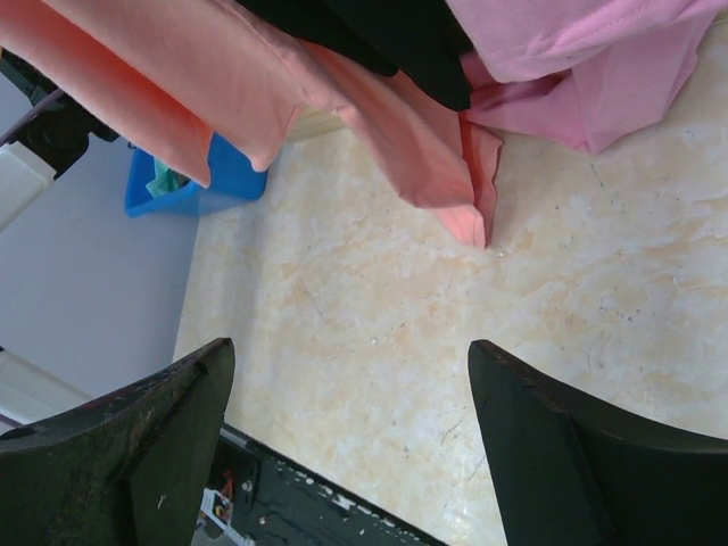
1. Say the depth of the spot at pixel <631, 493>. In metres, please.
~0.061m
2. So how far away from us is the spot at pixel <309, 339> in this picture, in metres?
~0.579m
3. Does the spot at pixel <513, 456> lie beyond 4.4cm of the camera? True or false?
true
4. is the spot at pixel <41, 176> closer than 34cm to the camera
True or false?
false
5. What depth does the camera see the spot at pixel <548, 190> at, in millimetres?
~388mm
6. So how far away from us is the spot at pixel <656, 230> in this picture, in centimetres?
~32.4cm
